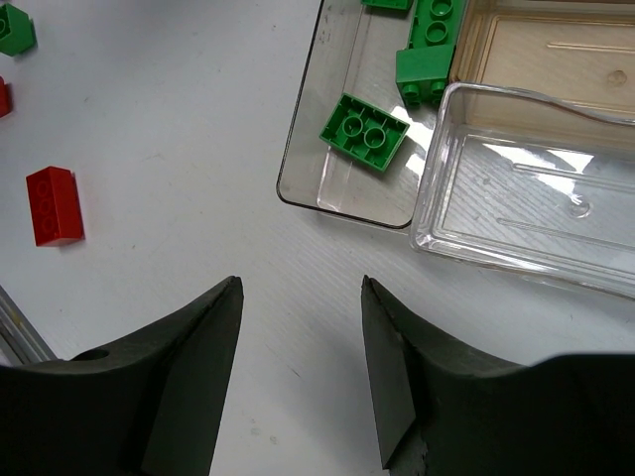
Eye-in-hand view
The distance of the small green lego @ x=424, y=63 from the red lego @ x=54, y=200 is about 12.2 inches.
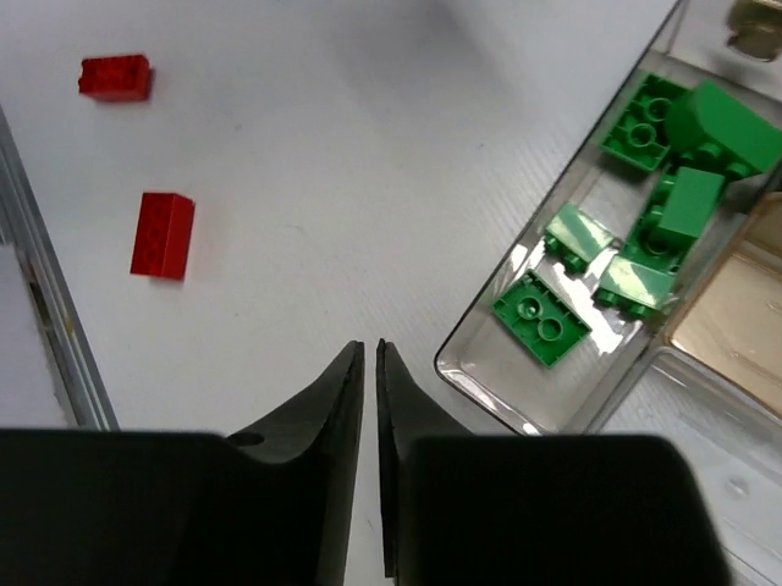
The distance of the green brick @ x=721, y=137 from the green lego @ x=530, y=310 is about 4.7 inches.
